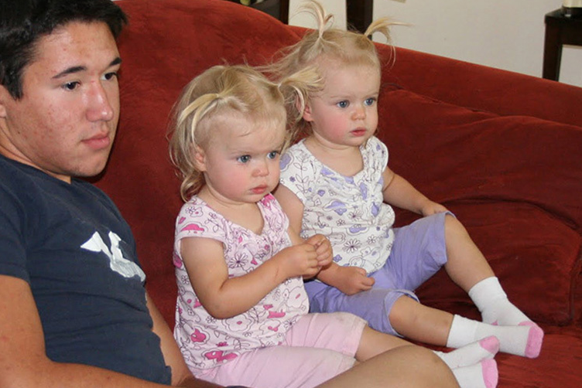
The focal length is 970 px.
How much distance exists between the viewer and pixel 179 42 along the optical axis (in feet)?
6.57

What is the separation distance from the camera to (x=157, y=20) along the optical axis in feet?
6.62

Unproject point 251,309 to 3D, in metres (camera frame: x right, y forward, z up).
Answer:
(-0.07, 1.69, -0.20)

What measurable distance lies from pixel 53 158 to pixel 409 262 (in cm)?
90

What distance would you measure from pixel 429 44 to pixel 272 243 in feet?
12.8

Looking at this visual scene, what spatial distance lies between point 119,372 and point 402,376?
44cm

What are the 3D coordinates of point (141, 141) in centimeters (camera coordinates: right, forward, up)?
(-28, 182, 10)

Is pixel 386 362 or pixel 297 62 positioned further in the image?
pixel 297 62

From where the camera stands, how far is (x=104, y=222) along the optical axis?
1.48 meters

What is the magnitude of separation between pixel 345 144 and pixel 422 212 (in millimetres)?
248

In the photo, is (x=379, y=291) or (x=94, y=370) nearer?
(x=94, y=370)

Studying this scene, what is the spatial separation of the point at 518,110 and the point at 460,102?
14 cm

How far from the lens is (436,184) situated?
85.0 inches

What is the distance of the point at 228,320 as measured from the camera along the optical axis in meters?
1.68

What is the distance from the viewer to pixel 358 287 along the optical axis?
1894mm

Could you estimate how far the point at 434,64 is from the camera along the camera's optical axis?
240cm

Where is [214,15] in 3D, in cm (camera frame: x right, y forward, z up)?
(-17, 214, 40)

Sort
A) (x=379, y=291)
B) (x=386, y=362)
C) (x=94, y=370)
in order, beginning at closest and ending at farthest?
(x=94, y=370) → (x=386, y=362) → (x=379, y=291)

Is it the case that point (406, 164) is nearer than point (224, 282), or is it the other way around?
point (224, 282)

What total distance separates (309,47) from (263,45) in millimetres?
200

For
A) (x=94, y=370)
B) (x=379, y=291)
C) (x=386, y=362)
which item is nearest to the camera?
(x=94, y=370)

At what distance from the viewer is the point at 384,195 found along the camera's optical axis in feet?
7.06

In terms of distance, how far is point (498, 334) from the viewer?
1856 millimetres
